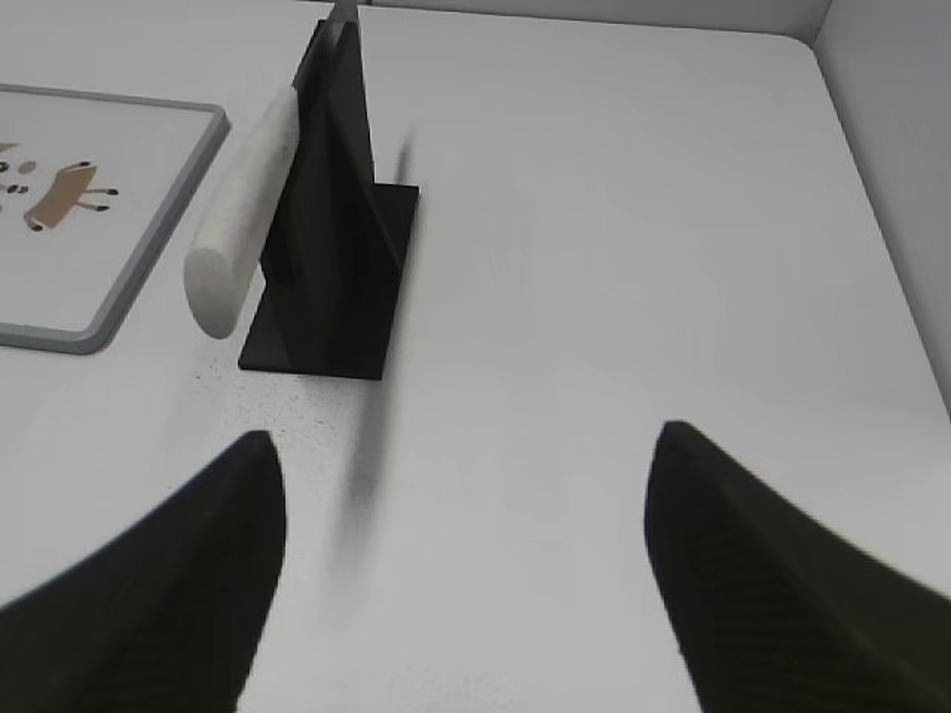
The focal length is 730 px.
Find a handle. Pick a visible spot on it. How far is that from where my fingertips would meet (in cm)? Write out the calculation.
Where the fingertips would meet: pixel (471, 481), depth ≈ 12.1 cm
Handle: pixel (237, 210), depth ≈ 26.2 cm
Ahead = object depth - fingertip depth = 26.2 - 12.1 = 14.1 cm
Right of the fingertips ≈ -8.5 cm
Down from the fingertips ≈ -6.8 cm
Total distance = √(ahead² + right² + down²) = √(14.1² + (-8.5)² + (-6.8)²) = 17.8 cm
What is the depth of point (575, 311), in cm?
43.4
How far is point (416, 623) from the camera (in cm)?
32.0
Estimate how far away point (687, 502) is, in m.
0.10
